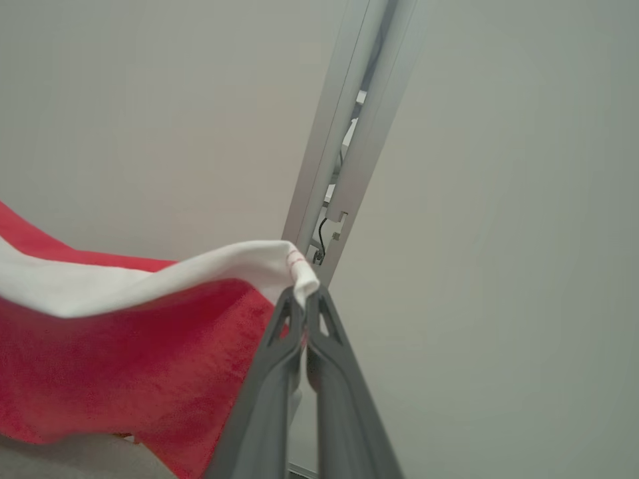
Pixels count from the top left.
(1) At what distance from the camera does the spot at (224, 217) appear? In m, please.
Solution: ~0.390 m.
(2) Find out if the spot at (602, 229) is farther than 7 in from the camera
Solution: Yep.
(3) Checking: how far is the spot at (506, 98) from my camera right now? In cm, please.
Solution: ~31.8 cm.
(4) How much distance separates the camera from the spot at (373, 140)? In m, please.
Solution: ~0.350 m.
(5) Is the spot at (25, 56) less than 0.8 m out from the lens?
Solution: Yep.
